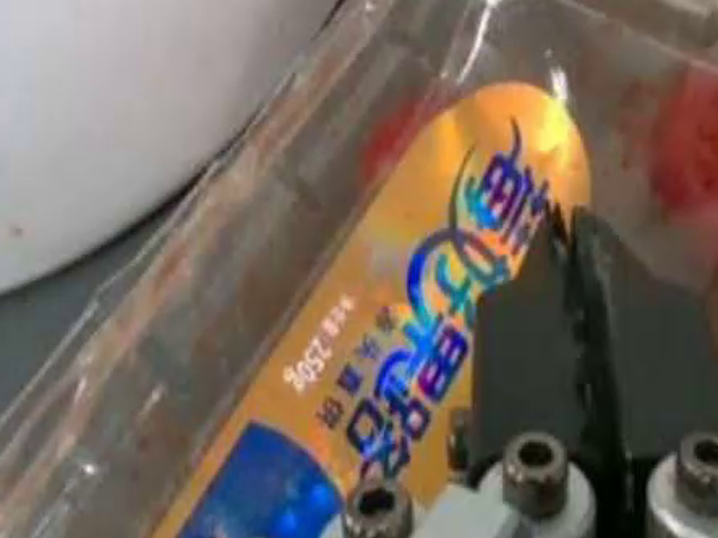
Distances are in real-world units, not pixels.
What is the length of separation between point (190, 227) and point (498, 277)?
0.269 feet

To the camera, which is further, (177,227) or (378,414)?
(177,227)

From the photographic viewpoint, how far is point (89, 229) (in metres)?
0.196

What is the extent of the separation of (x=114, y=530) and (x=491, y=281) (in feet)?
0.268

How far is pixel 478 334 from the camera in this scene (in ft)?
0.373

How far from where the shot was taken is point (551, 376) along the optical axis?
105mm

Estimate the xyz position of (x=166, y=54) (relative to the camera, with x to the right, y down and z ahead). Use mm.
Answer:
(-43, -37, 192)

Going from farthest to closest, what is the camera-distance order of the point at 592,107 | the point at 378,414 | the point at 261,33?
1. the point at 261,33
2. the point at 592,107
3. the point at 378,414

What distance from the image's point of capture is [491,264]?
0.138 metres

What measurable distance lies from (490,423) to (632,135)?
0.266ft

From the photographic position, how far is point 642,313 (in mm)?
108

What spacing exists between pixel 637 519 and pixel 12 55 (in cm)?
14.1

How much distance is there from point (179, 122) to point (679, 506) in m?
0.149

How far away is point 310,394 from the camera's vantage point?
13.5cm

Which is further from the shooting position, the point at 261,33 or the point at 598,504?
the point at 261,33

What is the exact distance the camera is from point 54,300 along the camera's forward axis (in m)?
0.192

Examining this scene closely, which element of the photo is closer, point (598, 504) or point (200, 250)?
point (598, 504)

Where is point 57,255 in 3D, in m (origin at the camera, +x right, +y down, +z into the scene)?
(-0.067, -0.002, 0.194)

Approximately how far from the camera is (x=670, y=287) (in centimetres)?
11.2

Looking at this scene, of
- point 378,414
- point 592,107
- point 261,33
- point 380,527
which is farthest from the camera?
point 261,33

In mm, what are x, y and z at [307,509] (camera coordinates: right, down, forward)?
(-8, 28, 127)

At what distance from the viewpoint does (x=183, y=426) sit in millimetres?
170
